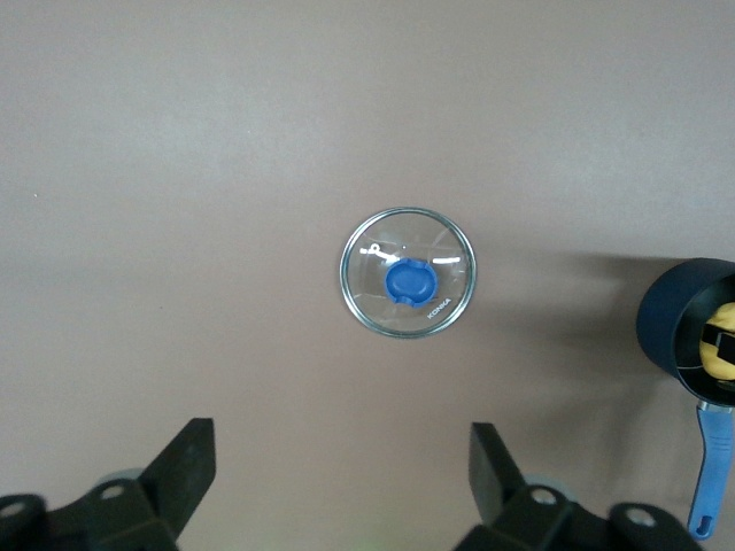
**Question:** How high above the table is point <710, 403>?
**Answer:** about 90 millimeters

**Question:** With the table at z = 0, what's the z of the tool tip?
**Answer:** about 419 millimeters

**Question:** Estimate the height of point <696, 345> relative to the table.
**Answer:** about 48 millimeters

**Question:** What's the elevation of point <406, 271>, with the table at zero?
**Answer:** about 58 millimeters

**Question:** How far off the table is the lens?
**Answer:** about 566 millimeters

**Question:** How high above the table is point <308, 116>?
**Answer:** about 0 millimeters

